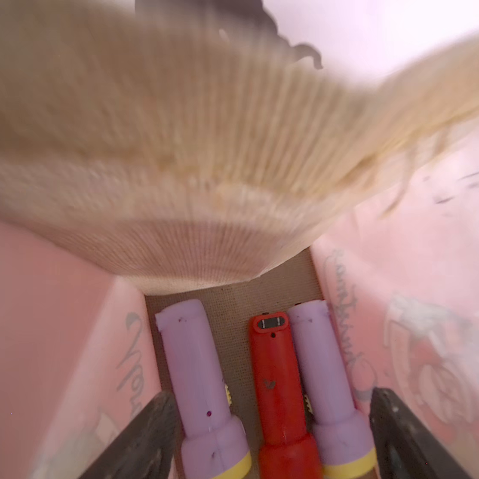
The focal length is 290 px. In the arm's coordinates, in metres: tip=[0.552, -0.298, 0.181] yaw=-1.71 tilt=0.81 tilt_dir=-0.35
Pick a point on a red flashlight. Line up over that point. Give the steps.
Red flashlight: at (278, 393)
Going straight down, the gripper lands at: (229, 374)
Error right in the image: about 0.035 m
Error up in the image: about -0.010 m
Image right, in the arm's axes = (cos(yaw), sin(yaw)) = (cos(-1.71), sin(-1.71)) = (-0.139, -0.990)
Image up, in the arm's axes = (-sin(yaw), cos(yaw)) = (0.990, -0.139)
Move = error right * image right + error up * image up = 0.035 * (-0.139, -0.990) + (-0.010) * (0.990, -0.139) = (-0.015, -0.033) m
Target = tip + move = (0.552, -0.298) + (-0.015, -0.033) = (0.537, -0.331) m
Distance to move = sqrt((-0.015)^2 + (-0.033)^2) = 0.036 m
Lined up before the move (within 0.02 m)? 0.036 >= 0.02, so no
